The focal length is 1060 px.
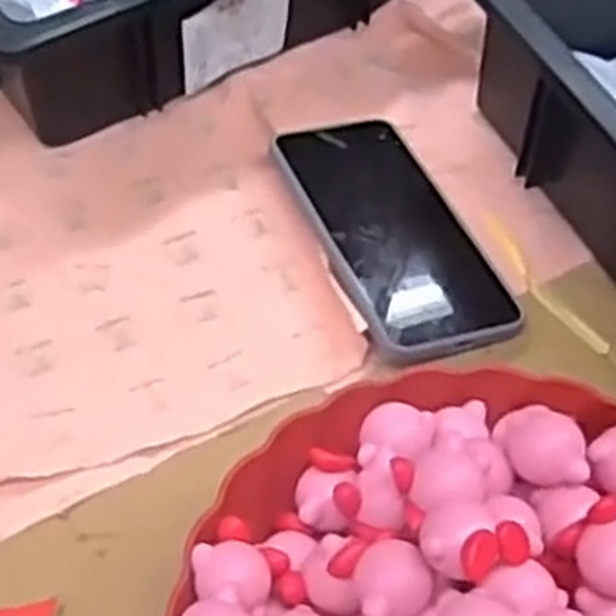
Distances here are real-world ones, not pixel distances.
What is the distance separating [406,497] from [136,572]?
5.07 inches

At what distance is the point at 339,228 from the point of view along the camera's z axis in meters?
0.56

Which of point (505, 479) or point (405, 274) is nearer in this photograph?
point (505, 479)

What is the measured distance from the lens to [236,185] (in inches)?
23.77

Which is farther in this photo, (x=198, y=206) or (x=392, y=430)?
(x=198, y=206)

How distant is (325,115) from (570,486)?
30.0 cm

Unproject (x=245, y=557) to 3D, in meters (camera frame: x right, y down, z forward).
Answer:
(-0.024, 0.096, 0.403)

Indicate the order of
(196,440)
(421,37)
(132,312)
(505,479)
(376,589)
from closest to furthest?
(376,589), (505,479), (196,440), (132,312), (421,37)

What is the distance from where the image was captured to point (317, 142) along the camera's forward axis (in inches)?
24.03

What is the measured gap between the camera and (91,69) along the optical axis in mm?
585

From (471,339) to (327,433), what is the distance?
11.2cm

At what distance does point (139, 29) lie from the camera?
0.58 metres

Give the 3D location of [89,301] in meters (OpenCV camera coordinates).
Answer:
(-0.114, -0.003, 0.551)

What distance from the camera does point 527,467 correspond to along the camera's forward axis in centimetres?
42.4

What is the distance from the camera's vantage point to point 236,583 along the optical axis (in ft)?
1.29

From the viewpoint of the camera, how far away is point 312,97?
64.5 cm

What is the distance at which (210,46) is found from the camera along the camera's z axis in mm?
630

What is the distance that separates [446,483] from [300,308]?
0.568 feet

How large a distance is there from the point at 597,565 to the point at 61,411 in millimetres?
259

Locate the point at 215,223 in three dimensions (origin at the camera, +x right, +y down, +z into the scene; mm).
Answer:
(-51, -46, 585)

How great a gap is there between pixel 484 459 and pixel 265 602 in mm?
103

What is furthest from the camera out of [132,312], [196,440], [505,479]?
[132,312]

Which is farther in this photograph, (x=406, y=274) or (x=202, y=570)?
(x=406, y=274)
